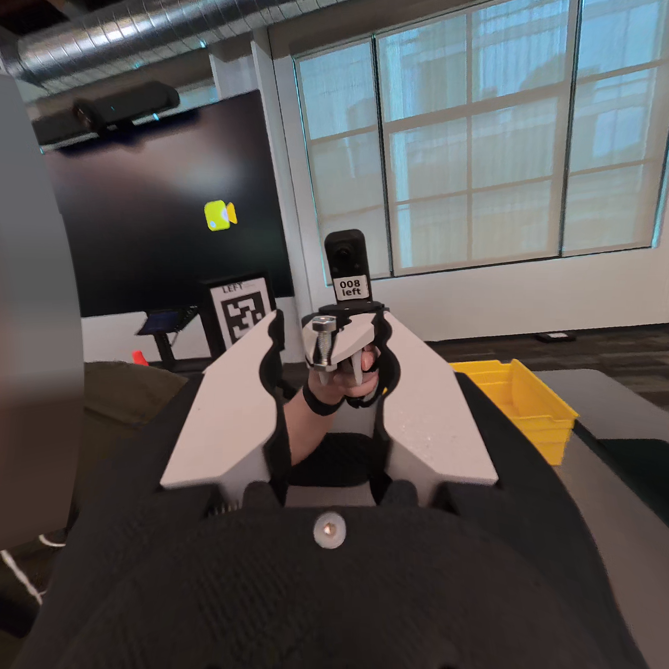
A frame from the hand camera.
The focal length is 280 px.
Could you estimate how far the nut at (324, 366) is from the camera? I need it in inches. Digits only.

8.0

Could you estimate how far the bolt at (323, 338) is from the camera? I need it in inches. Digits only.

7.9

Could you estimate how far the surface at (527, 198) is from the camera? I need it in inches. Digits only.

100.5

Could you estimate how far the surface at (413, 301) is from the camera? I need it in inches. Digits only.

114.6

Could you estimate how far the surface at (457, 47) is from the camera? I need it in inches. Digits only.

91.1

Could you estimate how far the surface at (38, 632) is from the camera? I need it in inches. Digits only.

1.7

